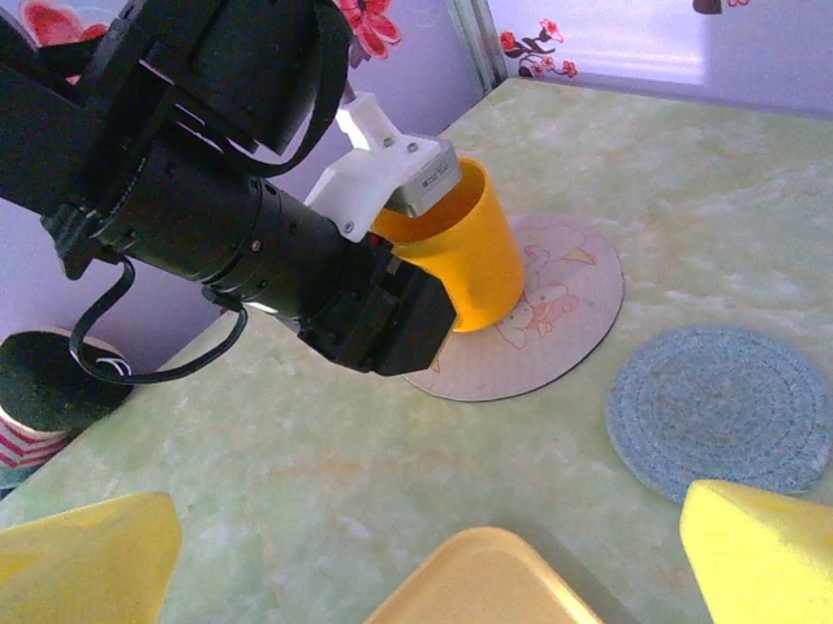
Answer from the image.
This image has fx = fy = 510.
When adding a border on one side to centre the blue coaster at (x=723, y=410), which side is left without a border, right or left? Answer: Left
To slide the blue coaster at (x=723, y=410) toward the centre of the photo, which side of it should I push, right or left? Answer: Right
